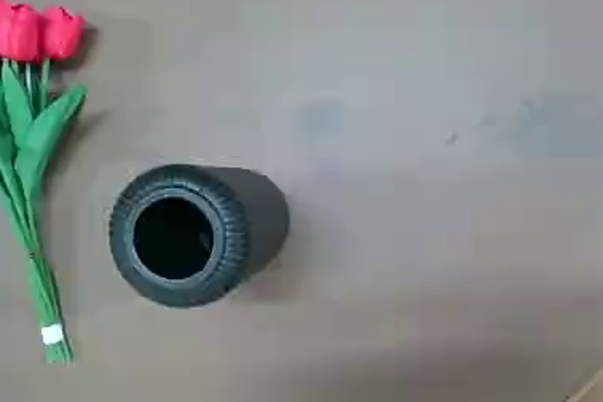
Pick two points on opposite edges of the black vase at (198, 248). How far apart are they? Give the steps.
Real size ≈ 8.9 cm
Edges: (198, 166), (198, 305)
Apparent size = 305 - 166 = 139 px
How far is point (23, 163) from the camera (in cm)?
54.4
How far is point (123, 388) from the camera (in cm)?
61.5
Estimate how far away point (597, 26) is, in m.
0.547
